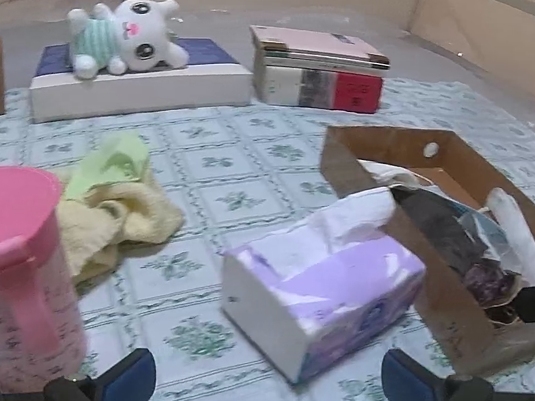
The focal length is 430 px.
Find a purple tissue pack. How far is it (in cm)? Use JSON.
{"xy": [322, 301], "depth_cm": 28.2}
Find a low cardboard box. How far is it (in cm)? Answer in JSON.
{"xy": [350, 162], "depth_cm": 46.9}
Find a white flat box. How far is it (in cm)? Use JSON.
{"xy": [143, 86], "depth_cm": 60.5}
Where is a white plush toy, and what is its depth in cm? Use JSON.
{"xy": [126, 34], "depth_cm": 56.2}
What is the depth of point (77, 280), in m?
0.349
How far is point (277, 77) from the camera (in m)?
0.697
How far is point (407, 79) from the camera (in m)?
1.022
